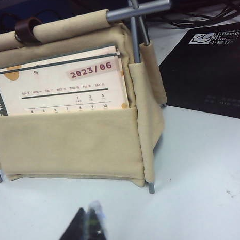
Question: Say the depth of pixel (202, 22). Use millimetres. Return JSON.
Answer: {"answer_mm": 446}

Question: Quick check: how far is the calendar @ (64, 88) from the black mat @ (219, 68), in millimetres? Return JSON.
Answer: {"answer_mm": 231}

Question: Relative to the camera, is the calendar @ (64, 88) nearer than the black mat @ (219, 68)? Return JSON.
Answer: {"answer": true}

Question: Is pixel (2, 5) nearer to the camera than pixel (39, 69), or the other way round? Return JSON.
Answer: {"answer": "pixel (39, 69)"}

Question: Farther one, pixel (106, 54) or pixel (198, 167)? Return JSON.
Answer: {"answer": "pixel (198, 167)"}

